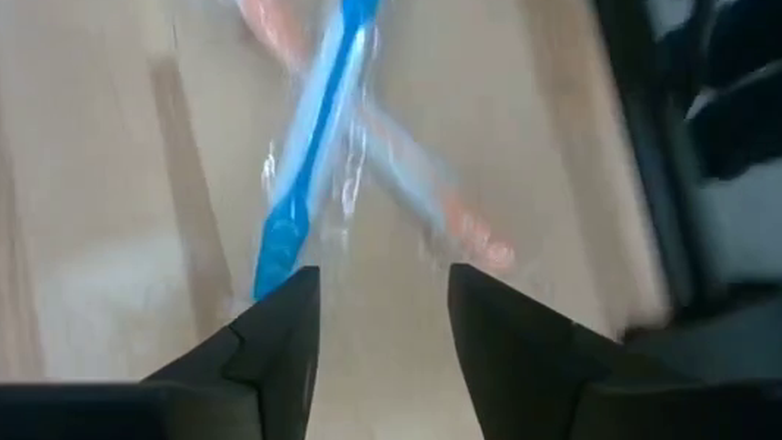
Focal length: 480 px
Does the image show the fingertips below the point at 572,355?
No.
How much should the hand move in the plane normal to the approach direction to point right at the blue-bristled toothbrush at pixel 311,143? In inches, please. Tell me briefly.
Move the gripper 0.7 inches left and 1.1 inches up.
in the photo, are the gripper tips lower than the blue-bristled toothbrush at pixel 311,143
Yes.
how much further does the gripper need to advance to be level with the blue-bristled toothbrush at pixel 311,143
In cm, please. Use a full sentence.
For the fingertips to be even with the blue-bristled toothbrush at pixel 311,143, the arm must advance 2.1 centimeters.
